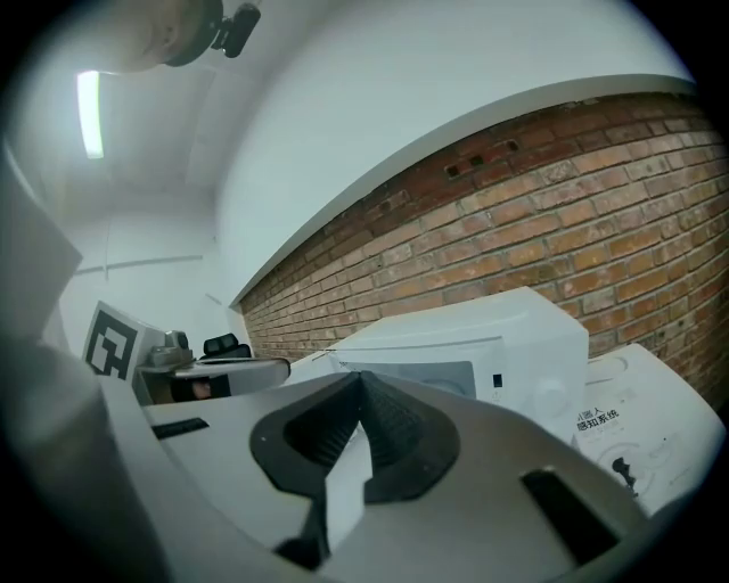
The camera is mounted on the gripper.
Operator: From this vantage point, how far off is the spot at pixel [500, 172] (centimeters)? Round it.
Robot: 33
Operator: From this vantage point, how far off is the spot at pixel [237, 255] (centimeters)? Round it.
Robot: 119
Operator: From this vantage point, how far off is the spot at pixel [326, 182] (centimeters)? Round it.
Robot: 52
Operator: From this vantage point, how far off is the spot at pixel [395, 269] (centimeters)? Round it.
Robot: 57
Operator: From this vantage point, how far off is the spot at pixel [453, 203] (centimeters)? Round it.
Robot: 43
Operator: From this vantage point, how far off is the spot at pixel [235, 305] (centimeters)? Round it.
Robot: 177
